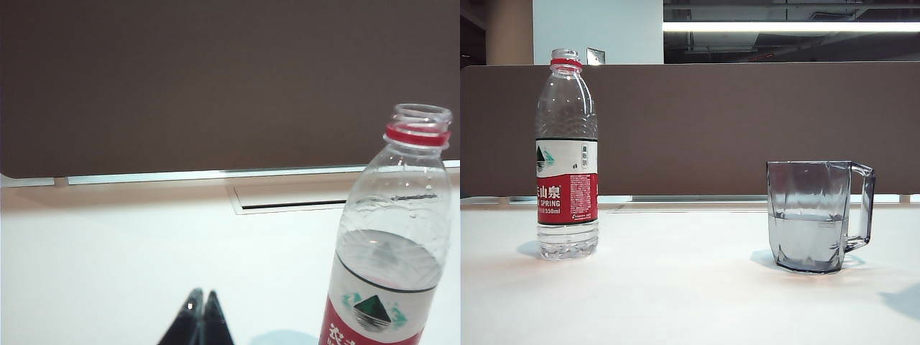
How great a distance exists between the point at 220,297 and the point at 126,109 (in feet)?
1.190

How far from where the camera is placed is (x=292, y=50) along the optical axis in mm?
561

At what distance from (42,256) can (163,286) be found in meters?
0.171

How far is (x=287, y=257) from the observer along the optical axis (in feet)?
1.394

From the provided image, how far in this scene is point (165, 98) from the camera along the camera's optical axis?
564 mm

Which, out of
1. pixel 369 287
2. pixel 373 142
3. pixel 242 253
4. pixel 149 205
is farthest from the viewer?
pixel 373 142

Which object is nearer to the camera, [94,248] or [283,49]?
[94,248]

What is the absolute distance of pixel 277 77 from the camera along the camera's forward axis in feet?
1.894

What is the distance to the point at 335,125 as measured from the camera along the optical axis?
0.639 metres

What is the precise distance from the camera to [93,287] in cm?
36.8

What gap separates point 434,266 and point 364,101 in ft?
1.633

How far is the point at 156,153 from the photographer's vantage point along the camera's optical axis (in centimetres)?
60.7

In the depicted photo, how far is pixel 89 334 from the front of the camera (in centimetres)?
30.8

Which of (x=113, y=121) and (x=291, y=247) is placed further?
(x=113, y=121)

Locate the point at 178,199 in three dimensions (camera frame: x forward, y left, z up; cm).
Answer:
(57.5, 10.2, -4.6)

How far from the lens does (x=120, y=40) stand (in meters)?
0.512

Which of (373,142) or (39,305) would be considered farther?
(373,142)

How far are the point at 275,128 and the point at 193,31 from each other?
223 millimetres

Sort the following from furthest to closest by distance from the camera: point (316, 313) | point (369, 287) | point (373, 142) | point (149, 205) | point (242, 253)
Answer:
point (373, 142), point (149, 205), point (242, 253), point (316, 313), point (369, 287)

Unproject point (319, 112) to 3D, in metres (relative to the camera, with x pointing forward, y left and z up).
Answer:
(0.622, -0.160, 0.116)

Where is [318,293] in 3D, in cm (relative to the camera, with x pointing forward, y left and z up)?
(36.6, -9.2, -13.4)

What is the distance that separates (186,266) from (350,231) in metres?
0.252

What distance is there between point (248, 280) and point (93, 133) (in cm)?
37.7
